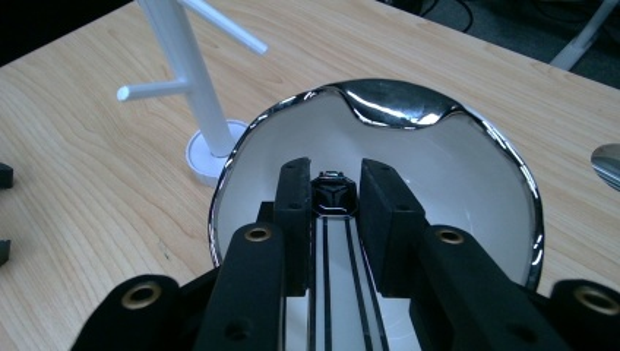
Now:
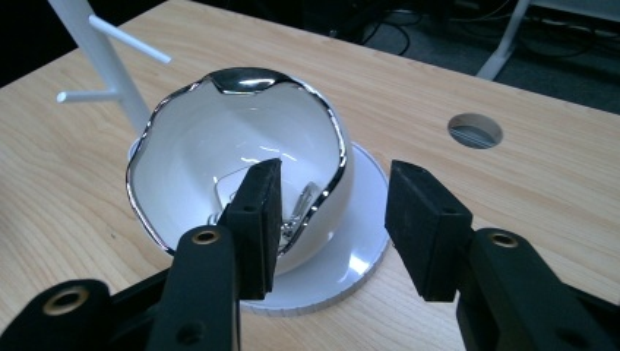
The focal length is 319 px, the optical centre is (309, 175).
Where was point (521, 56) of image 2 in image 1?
[602, 48]
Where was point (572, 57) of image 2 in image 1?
out of view
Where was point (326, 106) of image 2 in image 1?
[516, 161]
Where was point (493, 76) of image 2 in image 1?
[566, 69]
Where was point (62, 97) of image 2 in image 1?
[124, 93]
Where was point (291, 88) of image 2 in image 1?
[460, 122]
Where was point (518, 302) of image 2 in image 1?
on the gripper
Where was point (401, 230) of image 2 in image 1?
on the gripper
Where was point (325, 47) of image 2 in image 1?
[420, 31]
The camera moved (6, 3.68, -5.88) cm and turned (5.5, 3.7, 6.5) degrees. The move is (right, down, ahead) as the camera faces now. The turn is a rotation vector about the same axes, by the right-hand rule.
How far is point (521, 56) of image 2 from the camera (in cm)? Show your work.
Match in image 1: (602, 48)
Lens distortion: small
With the camera's turn undone = (602, 48) rotated by (-5.5, -3.7, -6.5) degrees = (544, 60)
Parallax in x = 544 − 521 = 23 px
Pixels from centre = 544 − 309 = 235 px
Depth = (focal length × move right − pixels from centre × move ahead) ÷ parallax = (319 × 6 − 235 × (-5.88)) ÷ 23 = (1914 − (-1381.8)) ÷ 23 = 3295.8 ÷ 23 = 143.3 cm
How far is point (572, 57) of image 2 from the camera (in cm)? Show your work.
Match in image 1: out of view, so can't triangulate
Depth ≈ 140.5 cm
